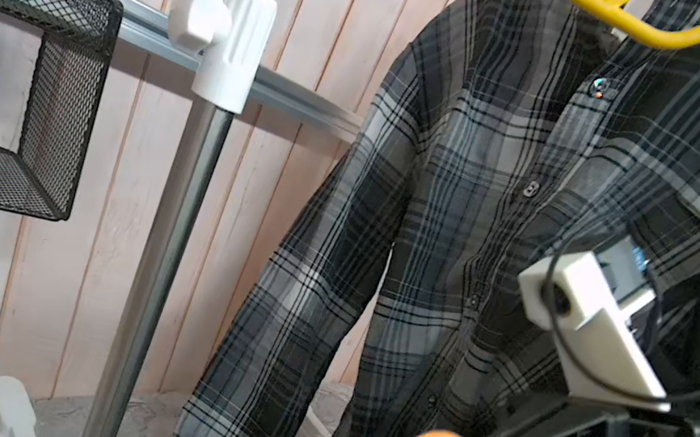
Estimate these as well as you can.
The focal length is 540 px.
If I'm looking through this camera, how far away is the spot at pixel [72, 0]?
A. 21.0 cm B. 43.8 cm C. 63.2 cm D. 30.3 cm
D
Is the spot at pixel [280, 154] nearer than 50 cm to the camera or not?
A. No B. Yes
A
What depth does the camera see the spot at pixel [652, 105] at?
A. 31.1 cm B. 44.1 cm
B
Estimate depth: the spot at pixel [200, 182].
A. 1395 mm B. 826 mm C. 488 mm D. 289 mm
D
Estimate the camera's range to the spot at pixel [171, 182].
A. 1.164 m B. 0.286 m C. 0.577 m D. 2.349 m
B
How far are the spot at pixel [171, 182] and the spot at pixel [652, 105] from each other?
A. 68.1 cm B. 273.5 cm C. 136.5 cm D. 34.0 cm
D
